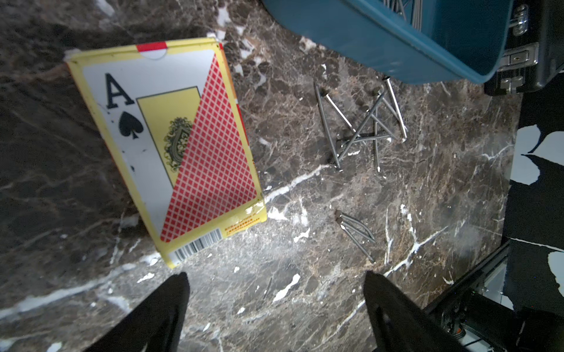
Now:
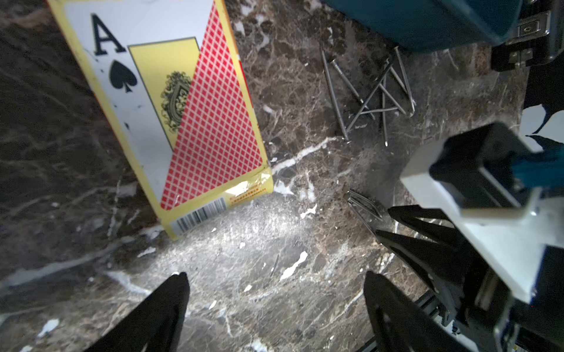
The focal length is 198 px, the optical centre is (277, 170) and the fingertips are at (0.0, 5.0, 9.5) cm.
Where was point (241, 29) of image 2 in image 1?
[240, 71]
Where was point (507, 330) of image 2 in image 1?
out of view
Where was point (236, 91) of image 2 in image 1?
[233, 131]
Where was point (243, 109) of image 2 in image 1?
[239, 147]
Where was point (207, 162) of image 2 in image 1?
[204, 197]
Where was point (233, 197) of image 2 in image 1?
[228, 227]
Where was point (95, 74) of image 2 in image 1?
[106, 125]
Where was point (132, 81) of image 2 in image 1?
[138, 129]
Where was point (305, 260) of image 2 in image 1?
[298, 282]
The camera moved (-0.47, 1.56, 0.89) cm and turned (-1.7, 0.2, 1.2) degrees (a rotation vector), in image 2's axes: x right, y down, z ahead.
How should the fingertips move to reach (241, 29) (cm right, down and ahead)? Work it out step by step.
In image 1: (240, 71)
Lens distortion: small
With the camera's turn undone = (240, 71) rotated by (1.7, -0.2, -1.2) degrees = (237, 64)
Disparity in y = 64 - 29 = 35 px
Pixels from centre = 64 - 170 = -106 px
Depth = (focal length * move down - pixels from centre * move ahead) / disparity = (198 * 1.56 - (-106) * 0.89) / 35 = (308.88 - (-94.34)) / 35 = 403.22 / 35 = 11.5 cm
Right of the camera ~ -2.0 cm
Down from the camera ~ -7.7 cm
From the fingertips = (right, down, depth) - fingertips = (-2.0, -7.7, 11.5) - (0.0, 5.0, 9.5) = (-2.0, -12.7, 2.0) cm
Between the fingers? no
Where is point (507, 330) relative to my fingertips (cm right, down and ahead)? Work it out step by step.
In image 1: out of view, so can't triangulate
Depth by eye ~ 12.4 cm
Right of the camera ~ 14.5 cm
Down from the camera ~ 9.4 cm
From the fingertips = (right, down, depth) - fingertips = (14.5, 9.4, 12.4) - (0.0, 5.0, 9.5) = (14.5, 4.4, 2.9) cm
Between the fingers? no
